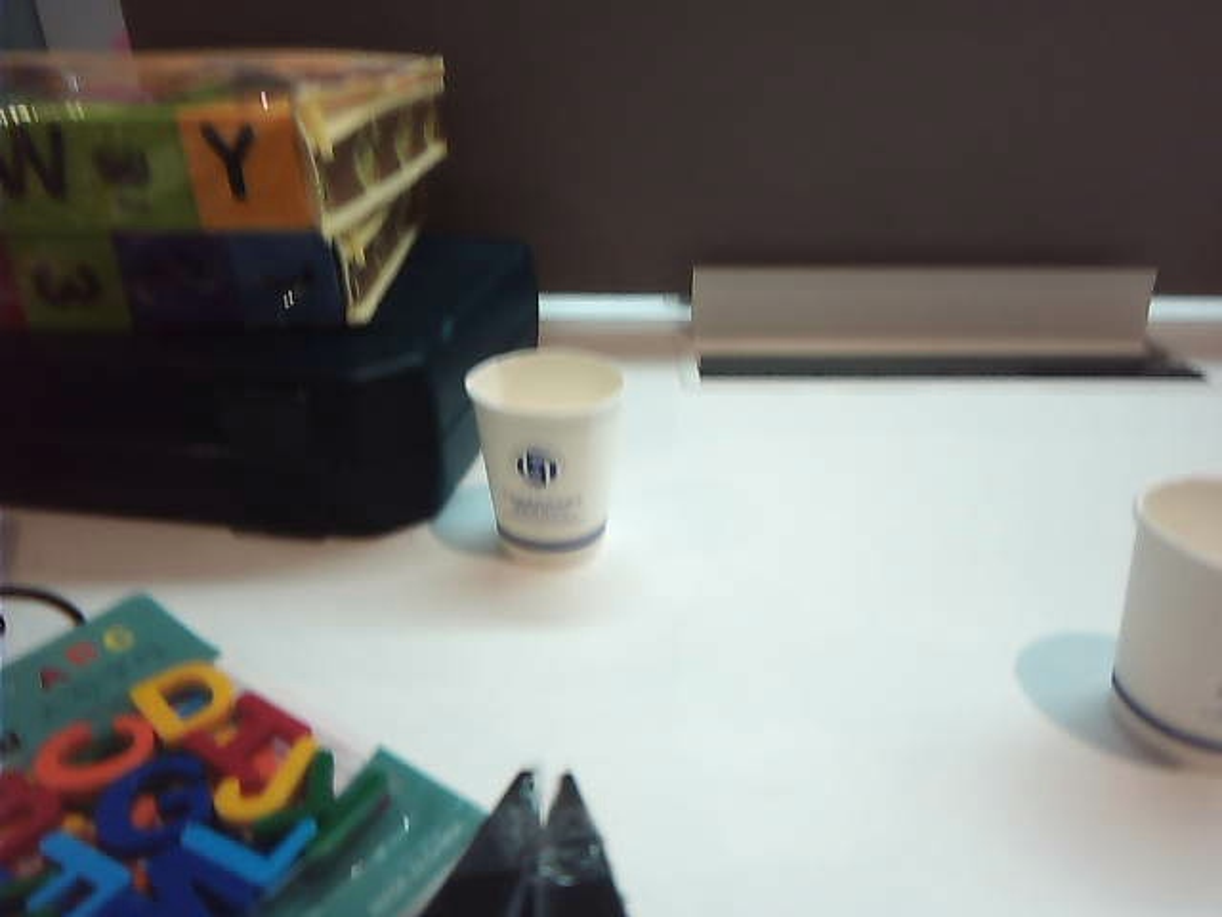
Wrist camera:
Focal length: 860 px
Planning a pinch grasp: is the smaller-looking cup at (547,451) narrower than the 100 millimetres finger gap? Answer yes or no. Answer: Yes.
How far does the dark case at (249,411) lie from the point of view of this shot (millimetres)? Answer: About 405 millimetres.
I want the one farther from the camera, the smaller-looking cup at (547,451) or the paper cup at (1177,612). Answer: The smaller-looking cup.
